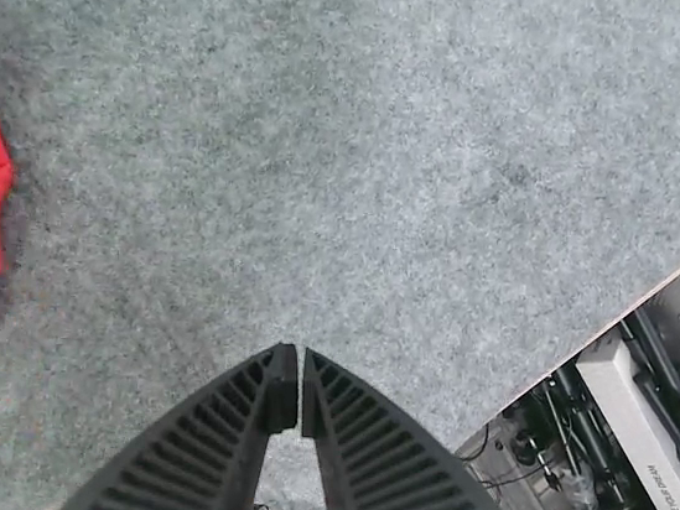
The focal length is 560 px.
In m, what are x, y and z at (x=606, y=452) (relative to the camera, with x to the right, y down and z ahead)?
(0.486, 0.361, 1.017)

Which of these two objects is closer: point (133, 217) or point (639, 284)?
point (133, 217)

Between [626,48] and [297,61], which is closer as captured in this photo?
[297,61]

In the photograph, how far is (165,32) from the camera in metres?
0.257

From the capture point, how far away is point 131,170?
0.251 meters

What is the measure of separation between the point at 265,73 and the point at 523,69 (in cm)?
14.0

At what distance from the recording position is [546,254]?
12.04 inches

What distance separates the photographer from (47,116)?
243 millimetres

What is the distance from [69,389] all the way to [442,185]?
7.92 inches

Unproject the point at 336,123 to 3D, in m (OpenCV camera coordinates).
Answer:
(-0.002, -0.065, 0.277)

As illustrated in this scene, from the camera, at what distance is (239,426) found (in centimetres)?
10.5

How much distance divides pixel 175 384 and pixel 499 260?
176 mm

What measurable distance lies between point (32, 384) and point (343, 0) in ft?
0.749

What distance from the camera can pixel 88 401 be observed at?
0.791ft

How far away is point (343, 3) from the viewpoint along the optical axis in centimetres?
28.0

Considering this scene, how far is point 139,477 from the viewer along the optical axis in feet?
0.273

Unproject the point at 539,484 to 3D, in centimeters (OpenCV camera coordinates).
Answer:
(38.4, 44.3, 107.2)

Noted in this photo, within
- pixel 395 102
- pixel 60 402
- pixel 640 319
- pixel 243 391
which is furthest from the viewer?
pixel 640 319

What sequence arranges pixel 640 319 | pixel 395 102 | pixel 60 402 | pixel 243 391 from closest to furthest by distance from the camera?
pixel 243 391 → pixel 60 402 → pixel 395 102 → pixel 640 319

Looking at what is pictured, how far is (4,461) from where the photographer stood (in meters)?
0.232

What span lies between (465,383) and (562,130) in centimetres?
14.8

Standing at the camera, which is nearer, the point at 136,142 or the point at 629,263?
the point at 136,142

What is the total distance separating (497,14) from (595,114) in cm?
7.8
